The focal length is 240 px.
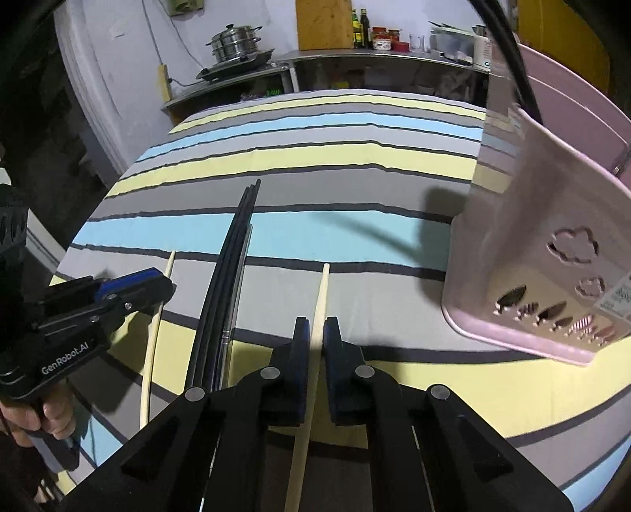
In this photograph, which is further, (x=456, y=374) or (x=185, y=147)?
(x=185, y=147)

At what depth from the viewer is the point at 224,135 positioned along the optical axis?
1.023 ft

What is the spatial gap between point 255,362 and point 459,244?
0.450 ft

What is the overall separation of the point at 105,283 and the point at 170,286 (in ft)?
0.174

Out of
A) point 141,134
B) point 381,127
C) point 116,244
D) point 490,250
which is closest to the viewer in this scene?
point 490,250

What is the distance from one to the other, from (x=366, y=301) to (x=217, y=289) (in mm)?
95

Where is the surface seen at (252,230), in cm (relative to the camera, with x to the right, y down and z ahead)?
(-4.6, -2.5, 17.9)

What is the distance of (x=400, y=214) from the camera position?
0.166m

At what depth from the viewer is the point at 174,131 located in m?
0.404

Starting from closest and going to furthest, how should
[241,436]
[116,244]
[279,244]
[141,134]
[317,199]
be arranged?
[241,436] → [279,244] → [317,199] → [116,244] → [141,134]

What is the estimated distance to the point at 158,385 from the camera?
0.385 ft

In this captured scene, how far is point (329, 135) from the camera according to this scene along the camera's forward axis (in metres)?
0.252

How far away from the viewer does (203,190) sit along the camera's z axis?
227 mm

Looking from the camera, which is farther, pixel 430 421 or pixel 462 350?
pixel 462 350

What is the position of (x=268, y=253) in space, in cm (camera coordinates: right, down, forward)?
(-3.1, -0.8, 16.4)

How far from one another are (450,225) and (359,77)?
1354mm

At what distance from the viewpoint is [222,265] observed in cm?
16.3

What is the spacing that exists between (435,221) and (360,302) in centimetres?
8.5

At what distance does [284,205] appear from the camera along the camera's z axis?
18.9 cm

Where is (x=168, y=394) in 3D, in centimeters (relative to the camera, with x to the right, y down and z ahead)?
(-9.0, 8.0, 11.4)

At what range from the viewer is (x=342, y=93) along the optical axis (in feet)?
1.181

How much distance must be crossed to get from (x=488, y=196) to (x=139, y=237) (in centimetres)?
28.7

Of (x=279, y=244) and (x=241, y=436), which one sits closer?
(x=241, y=436)
